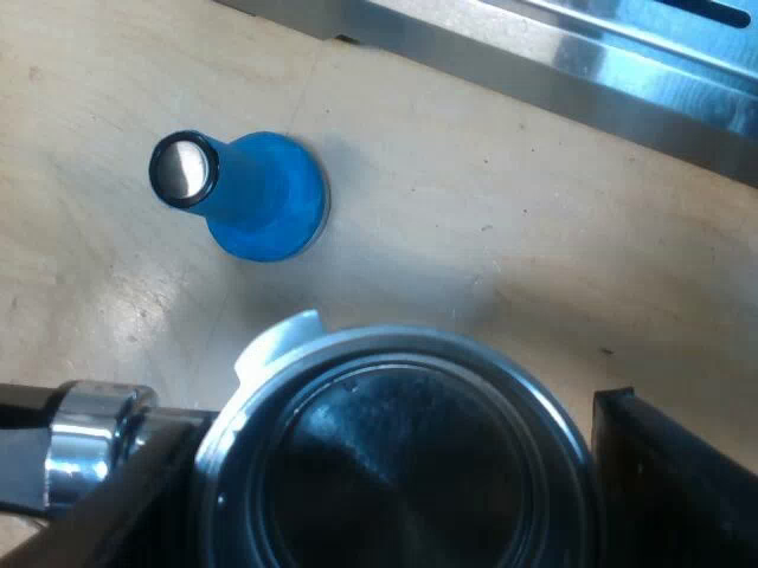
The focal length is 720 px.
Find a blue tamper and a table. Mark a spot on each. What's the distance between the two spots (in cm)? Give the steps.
Blue tamper: pixel (255, 195), depth ≈ 25.2 cm
Table: pixel (474, 225), depth ≈ 27.3 cm
Difference in the image plane ≈ 7.9 cm
Depth difference = 27.3 − 25.2 = 2.1 cm
Straight-line distance = √(difference in the image plane² + depth difference²) = √(7.9² + 2.1²) = 8.2 cm
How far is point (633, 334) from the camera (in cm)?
25.9
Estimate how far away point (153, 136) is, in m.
0.31
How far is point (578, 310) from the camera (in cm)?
26.3
